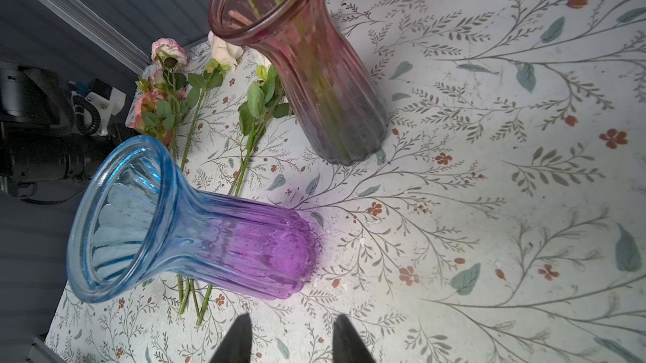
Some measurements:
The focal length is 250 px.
Q: right or left: where does the empty blue-and-purple vase near x=199, y=231 have to go to get to the pink-brown vase near x=319, y=84?
A: right
Q: can you tell me if the empty blue-and-purple vase near x=199, y=231 is down or up from the pink-brown vase near x=319, y=84 in the picture?
A: down
